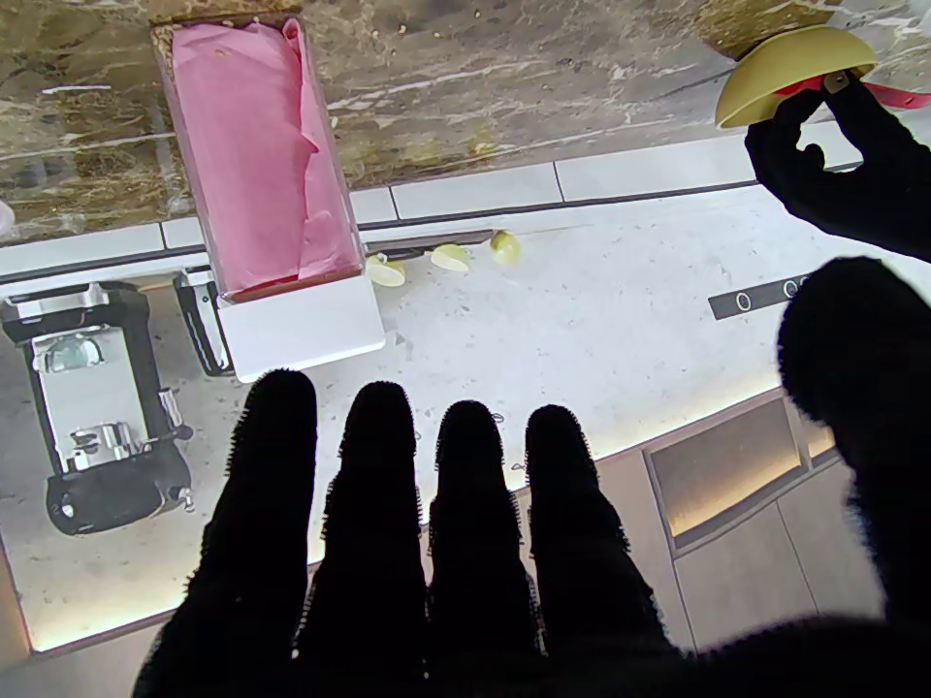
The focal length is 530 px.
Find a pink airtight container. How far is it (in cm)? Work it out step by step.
Position in the image: (245, 100)
Edge pixels: (187, 172), (332, 134)
Apparent span = √((332 - 187)² + (172 - 134)²) = 150 px
Real span ≈ 5.6 cm
Distance from the camera = focal length × real span / apparent span = 530 × 5.6 / 150 = 19.8 cm
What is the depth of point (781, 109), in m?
0.39
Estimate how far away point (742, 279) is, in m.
0.80
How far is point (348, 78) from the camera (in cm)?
27.1
